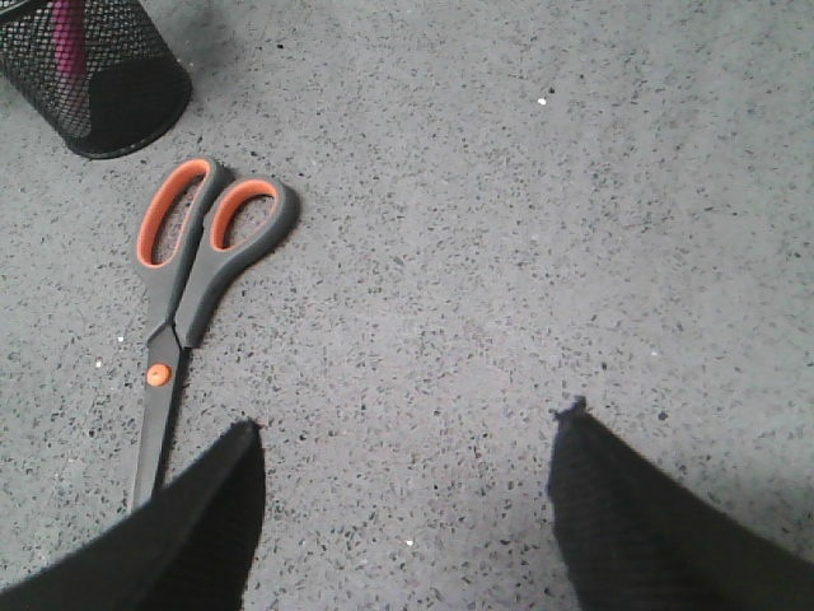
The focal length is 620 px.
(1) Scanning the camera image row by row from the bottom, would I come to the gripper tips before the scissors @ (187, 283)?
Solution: Yes.
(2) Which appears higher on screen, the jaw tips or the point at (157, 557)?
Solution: The jaw tips are higher in the shot.
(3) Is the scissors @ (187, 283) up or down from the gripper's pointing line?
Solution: For pointing at the scissors @ (187, 283), the required vertical shift in the gripper frame is down.
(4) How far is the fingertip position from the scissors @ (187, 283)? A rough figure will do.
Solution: The Euclidean distance from the gripper fingertips to the scissors @ (187, 283) is 21 cm.
